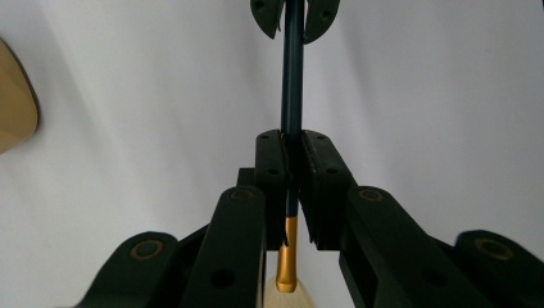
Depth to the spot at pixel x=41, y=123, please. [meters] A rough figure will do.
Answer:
0.20 meters.
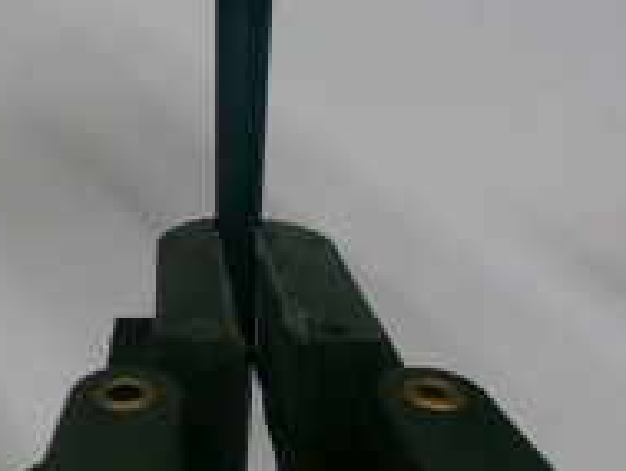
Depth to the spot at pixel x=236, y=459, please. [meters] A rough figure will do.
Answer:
0.08 meters.
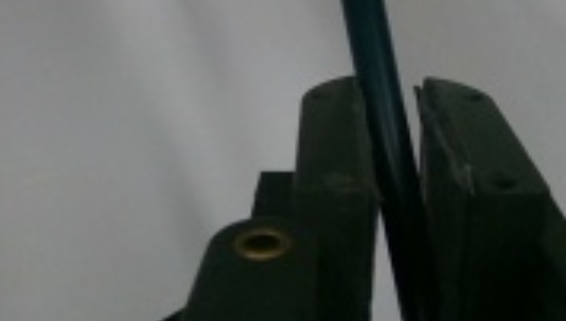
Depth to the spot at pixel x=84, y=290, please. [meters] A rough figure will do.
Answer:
0.16 meters.
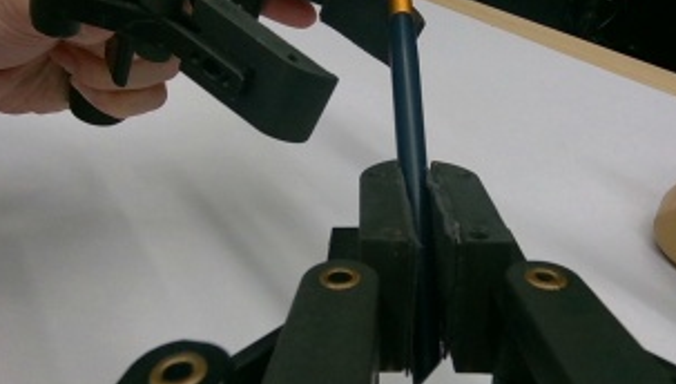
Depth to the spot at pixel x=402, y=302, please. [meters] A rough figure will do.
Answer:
0.08 meters.
